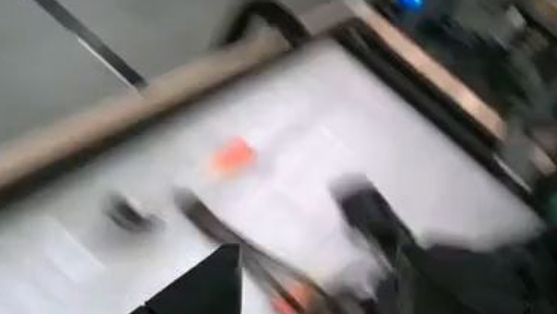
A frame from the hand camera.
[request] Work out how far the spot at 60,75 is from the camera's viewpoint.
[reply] approximately 156.9 centimetres
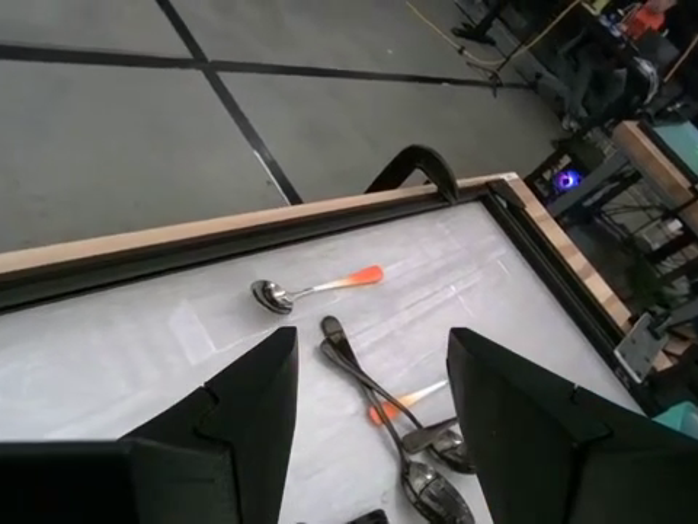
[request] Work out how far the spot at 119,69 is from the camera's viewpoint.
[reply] approximately 170.7 centimetres
